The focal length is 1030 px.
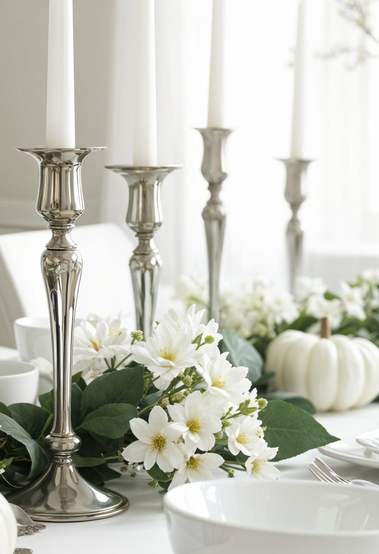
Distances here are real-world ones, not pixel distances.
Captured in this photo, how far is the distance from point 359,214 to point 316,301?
164cm

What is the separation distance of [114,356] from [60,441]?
124 millimetres

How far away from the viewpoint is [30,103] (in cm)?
351

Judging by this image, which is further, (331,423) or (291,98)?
(291,98)

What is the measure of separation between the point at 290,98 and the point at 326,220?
0.38m

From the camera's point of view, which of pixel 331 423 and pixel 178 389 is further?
pixel 331 423

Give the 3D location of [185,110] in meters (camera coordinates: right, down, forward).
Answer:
(-0.01, -0.51, 3.18)

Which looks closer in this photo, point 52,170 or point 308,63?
point 52,170

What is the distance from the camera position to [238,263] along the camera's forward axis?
10.5ft

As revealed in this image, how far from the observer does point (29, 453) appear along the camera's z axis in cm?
83

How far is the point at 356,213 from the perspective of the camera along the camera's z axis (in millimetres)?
3125

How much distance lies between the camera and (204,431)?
0.80 meters

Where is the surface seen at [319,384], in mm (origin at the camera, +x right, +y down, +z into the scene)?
(158, 130, 1272)

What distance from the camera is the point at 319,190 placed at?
3.16m

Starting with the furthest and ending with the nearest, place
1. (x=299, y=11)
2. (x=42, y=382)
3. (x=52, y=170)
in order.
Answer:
(x=299, y=11), (x=42, y=382), (x=52, y=170)

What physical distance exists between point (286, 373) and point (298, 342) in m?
0.04

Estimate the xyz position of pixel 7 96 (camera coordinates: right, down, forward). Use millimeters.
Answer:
(-632, -625, 3546)

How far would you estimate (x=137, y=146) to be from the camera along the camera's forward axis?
0.99m

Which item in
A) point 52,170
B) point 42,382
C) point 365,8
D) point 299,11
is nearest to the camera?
point 52,170

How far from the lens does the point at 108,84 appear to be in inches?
129

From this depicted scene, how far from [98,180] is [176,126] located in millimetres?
365

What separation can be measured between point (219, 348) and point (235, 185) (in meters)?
2.00

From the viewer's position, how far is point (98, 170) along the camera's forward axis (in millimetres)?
3396
